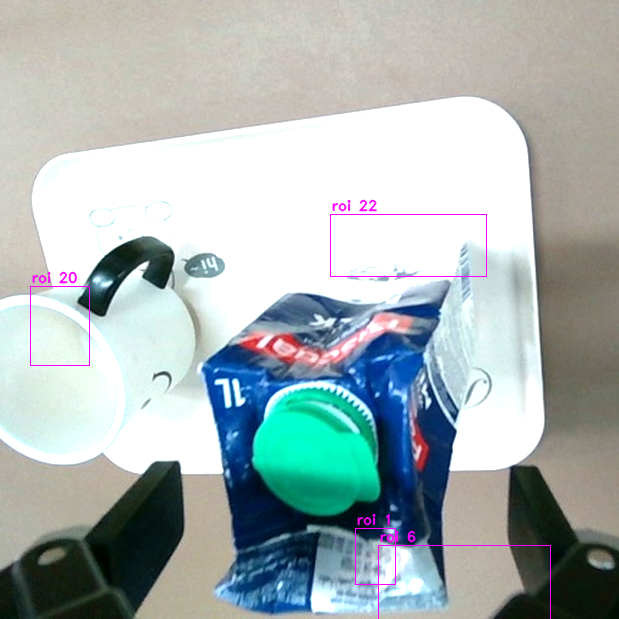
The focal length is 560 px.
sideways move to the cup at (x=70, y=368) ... left: 18.6 centimeters
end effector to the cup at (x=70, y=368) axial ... 18.2 centimeters
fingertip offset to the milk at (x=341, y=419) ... left: 0.1 centimeters, up: 2.8 centimeters, back: 2.3 centimeters
